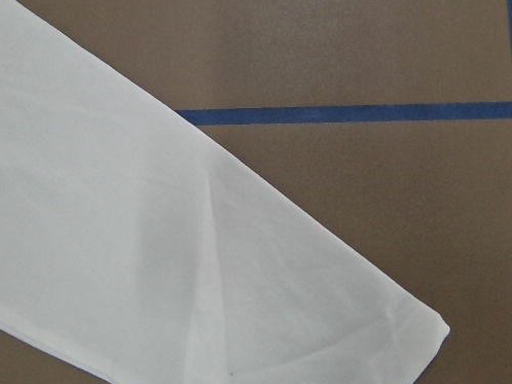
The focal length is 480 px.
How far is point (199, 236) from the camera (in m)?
0.271
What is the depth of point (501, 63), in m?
0.271
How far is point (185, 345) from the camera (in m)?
0.261
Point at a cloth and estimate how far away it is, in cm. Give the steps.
Position in the image: (86, 221)
Edges: (41, 349), (194, 128)
Size in pixels = √((194 − 41)² + (349 − 128)²) = 269 px
Real size ≈ 15.4 cm
Depth = focal length × real size ÷ size in pixels = 480 × 15.4 ÷ 269 = 27.5 cm
